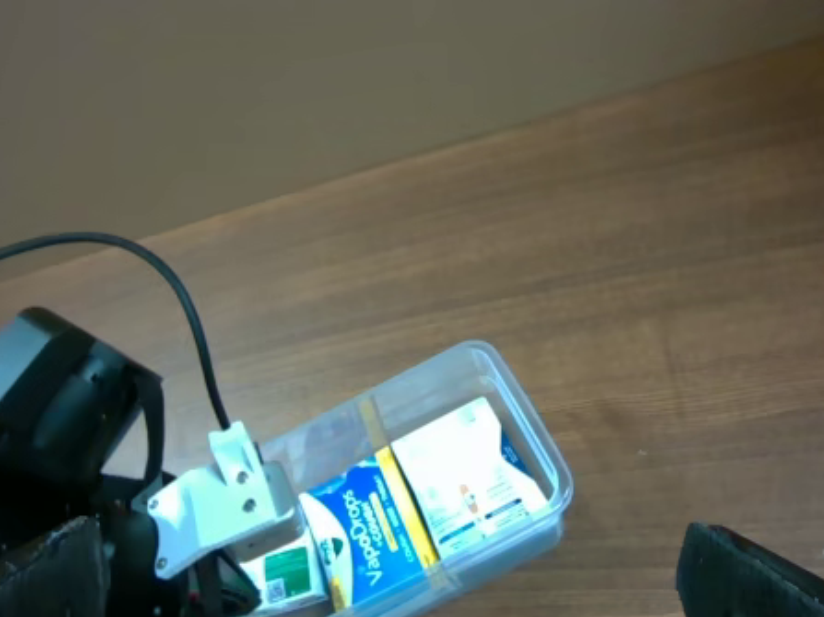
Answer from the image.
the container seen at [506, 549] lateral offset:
6 centimeters to the right
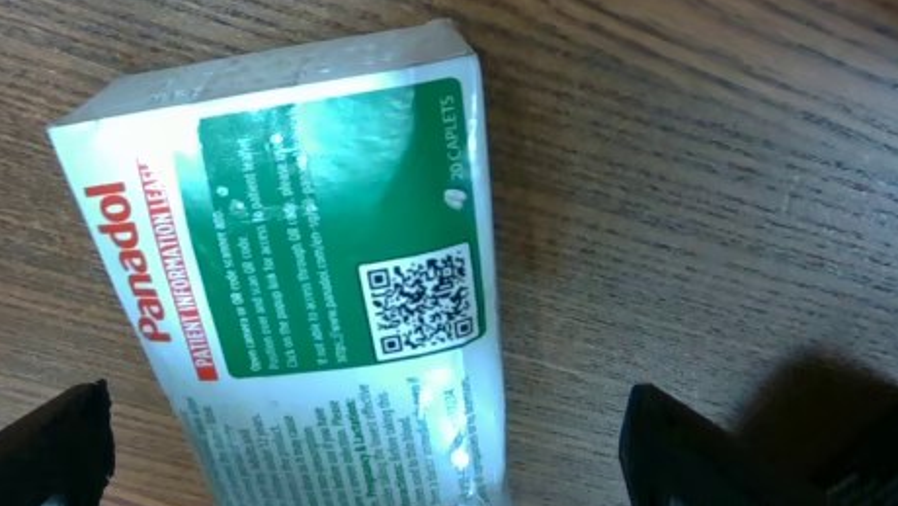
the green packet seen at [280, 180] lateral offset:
1 centimeter to the left
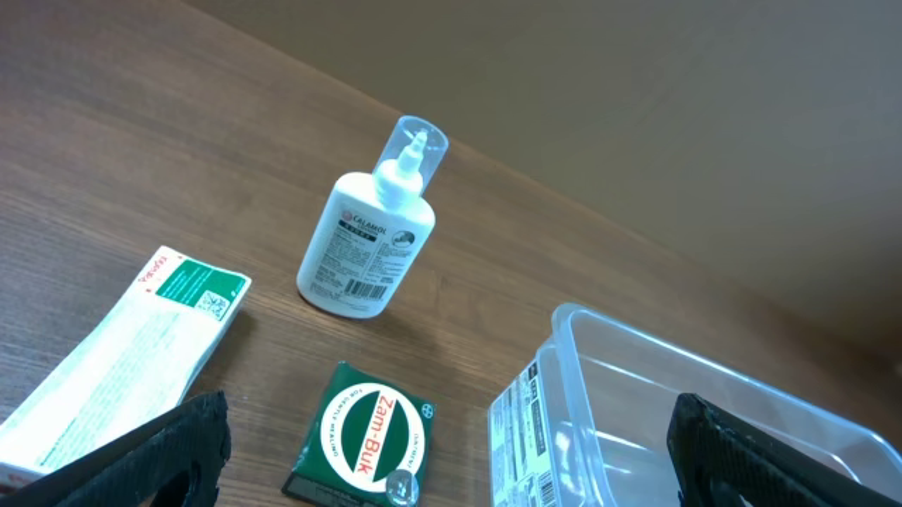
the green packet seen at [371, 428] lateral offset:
4 centimeters to the left
